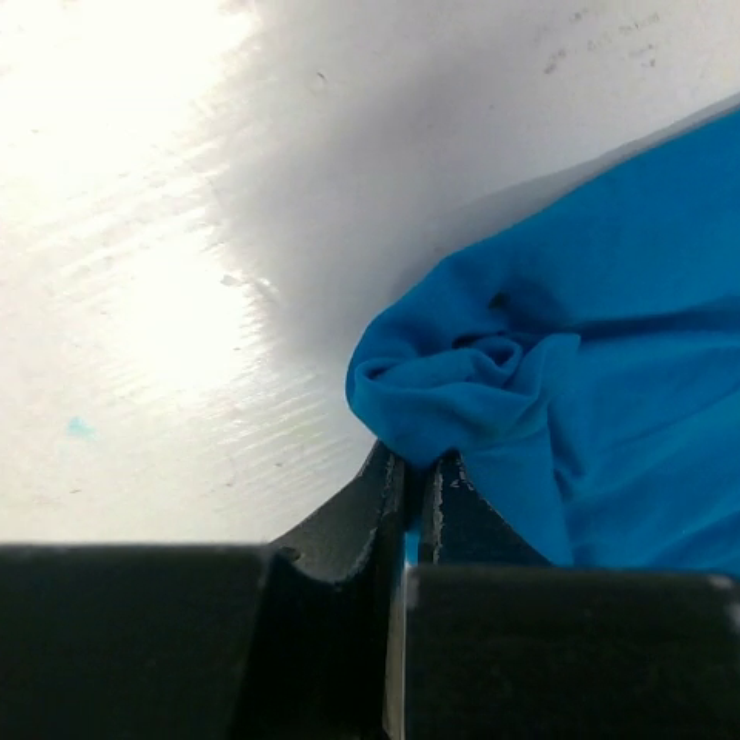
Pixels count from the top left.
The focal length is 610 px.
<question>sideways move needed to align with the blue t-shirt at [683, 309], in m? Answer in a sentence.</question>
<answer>The arm's lateral step to align the jaws with the blue t-shirt at [683, 309] is 0.069 m right.</answer>
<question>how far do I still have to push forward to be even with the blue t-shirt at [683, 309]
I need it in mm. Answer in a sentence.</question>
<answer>Projected onto the approach axis, the distance from the fingertips to the blue t-shirt at [683, 309] comes to 37 mm.</answer>
